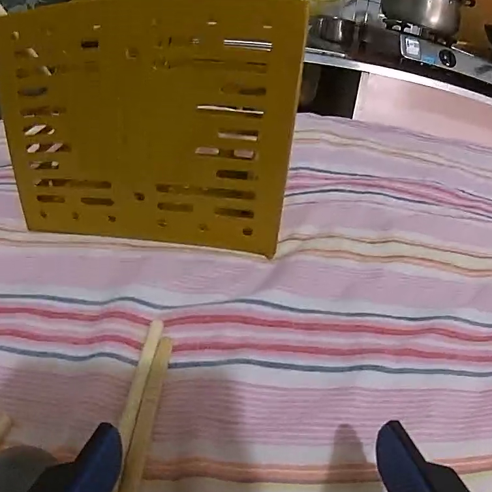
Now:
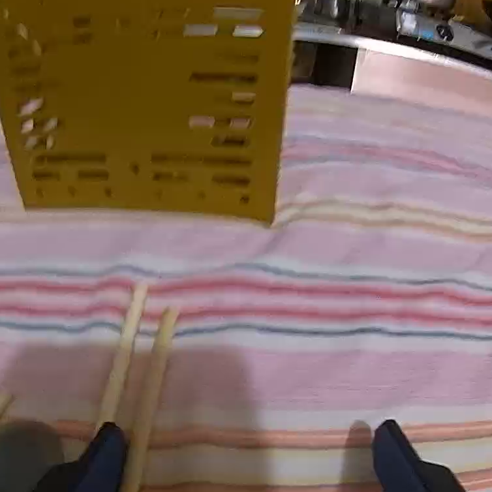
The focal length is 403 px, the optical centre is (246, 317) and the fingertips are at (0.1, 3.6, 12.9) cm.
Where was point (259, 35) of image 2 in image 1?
[266, 69]
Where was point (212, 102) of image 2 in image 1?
[218, 134]
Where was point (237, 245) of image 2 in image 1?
[238, 279]
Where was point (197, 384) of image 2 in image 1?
[195, 417]
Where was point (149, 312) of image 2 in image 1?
[149, 342]
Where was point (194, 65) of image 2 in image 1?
[201, 97]
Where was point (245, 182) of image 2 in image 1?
[248, 215]
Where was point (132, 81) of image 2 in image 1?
[139, 110]
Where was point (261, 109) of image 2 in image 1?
[266, 143]
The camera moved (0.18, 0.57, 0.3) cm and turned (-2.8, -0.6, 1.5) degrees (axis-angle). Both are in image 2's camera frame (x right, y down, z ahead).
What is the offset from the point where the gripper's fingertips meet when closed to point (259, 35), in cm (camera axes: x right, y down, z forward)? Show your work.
Match in image 1: (266, 69)
Lens distortion: too large to triangulate
Estimated depth ~ 13.5 cm
Right of the camera ~ 0.5 cm
Down from the camera ~ -11.5 cm
Offset = (right, down, depth) - fingertips = (0.5, -11.5, 13.5) - (0.1, 3.6, 12.9) = (0.4, -15.1, 0.6) cm
Would the fingertips close on that exact spot? no
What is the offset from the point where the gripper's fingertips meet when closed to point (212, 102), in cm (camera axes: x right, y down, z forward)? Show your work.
Match in image 1: (218, 134)
Lens distortion: too large to triangulate
Estimated depth ~ 16.0 cm
Right of the camera ~ -1.5 cm
Down from the camera ~ -9.5 cm
Offset = (right, down, depth) - fingertips = (-1.5, -9.5, 16.0) - (0.1, 3.6, 12.9) = (-1.6, -13.1, 3.1) cm
Would the fingertips close on that exact spot? no
